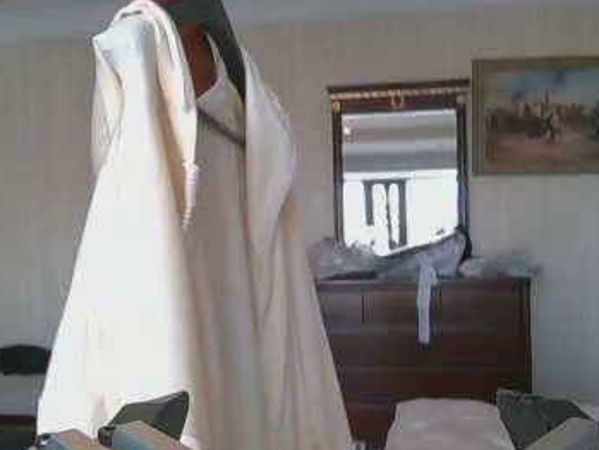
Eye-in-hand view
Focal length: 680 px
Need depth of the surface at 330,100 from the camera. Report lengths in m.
3.698m
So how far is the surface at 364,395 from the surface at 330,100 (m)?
1.579m
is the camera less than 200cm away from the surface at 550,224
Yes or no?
No
